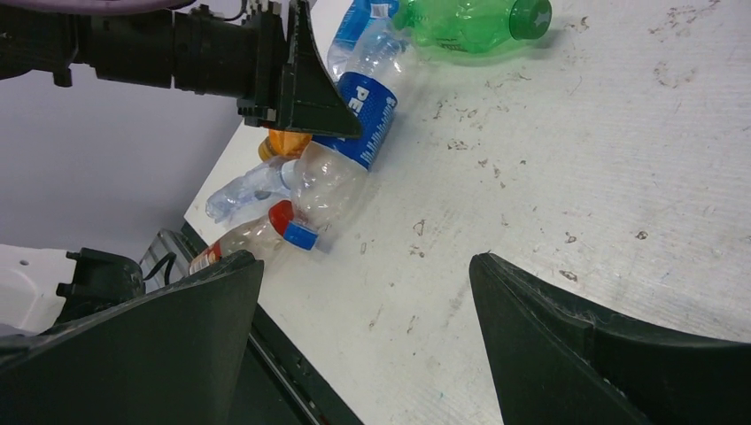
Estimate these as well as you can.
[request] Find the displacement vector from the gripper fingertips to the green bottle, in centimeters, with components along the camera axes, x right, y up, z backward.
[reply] (8.4, 18.1, -18.5)
